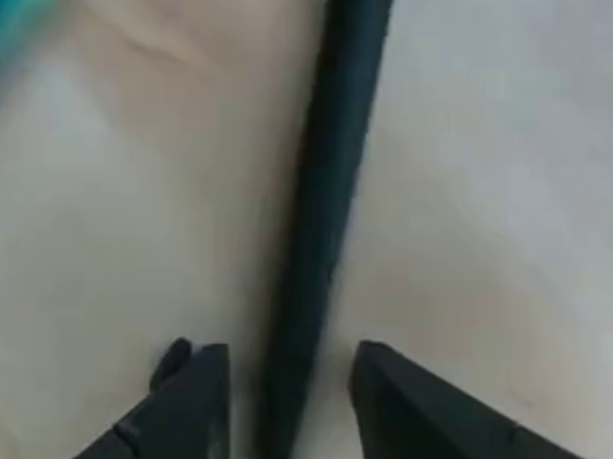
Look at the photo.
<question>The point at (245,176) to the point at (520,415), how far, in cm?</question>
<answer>6.1</answer>
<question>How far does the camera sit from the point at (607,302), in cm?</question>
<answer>11.5</answer>
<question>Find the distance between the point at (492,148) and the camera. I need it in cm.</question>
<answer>11.1</answer>
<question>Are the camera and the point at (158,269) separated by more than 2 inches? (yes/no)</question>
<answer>yes</answer>
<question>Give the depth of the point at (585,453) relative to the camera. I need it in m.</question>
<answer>0.116</answer>
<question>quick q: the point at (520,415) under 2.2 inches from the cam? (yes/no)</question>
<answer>no</answer>
